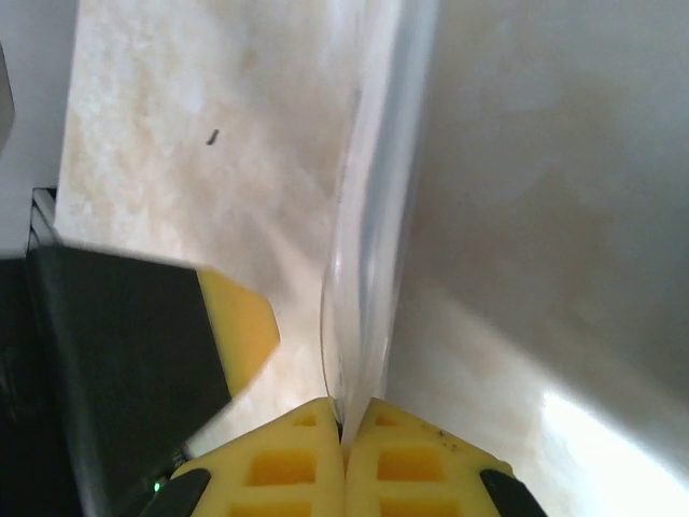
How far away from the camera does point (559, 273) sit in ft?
0.356

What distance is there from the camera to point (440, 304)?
13.1 centimetres

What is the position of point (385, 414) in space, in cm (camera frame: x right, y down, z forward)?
(0.8, 2.9, 8.2)

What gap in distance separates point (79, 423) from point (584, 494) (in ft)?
0.397

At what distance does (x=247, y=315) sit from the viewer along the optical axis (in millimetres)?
121

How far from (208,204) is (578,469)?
18.3cm

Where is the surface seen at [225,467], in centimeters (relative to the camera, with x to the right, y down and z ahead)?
(-1.8, 3.1, 6.4)

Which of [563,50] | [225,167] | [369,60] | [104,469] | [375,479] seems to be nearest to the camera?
[375,479]

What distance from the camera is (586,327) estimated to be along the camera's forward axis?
0.346 ft

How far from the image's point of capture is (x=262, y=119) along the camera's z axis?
178mm

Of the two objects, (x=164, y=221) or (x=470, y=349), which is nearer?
(x=470, y=349)

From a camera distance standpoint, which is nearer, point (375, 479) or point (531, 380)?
point (375, 479)

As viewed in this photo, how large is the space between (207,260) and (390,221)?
0.113 metres

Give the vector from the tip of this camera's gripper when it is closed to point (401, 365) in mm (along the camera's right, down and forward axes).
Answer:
(18, -1, 50)

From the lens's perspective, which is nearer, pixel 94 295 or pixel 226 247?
pixel 94 295

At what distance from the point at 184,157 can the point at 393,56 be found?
0.434 feet

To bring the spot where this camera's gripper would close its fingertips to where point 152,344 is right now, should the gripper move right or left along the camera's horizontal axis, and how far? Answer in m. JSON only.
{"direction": "left", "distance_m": 0.044}

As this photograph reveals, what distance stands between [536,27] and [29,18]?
378mm

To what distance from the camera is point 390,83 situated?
13.5cm

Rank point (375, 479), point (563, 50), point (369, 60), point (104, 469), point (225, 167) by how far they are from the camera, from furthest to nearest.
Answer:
point (225, 167) → point (369, 60) → point (563, 50) → point (104, 469) → point (375, 479)

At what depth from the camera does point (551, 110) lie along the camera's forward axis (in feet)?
0.349

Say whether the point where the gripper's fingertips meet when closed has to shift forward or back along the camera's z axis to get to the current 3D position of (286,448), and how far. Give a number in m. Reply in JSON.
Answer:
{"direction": "back", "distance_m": 0.023}

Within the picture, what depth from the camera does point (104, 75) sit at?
0.905ft

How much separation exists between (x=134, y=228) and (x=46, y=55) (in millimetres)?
192

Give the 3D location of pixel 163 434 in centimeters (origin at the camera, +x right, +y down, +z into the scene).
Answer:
(-3.9, 3.7, 9.1)

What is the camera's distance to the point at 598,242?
10.2 cm

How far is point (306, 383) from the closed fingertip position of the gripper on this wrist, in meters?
0.084
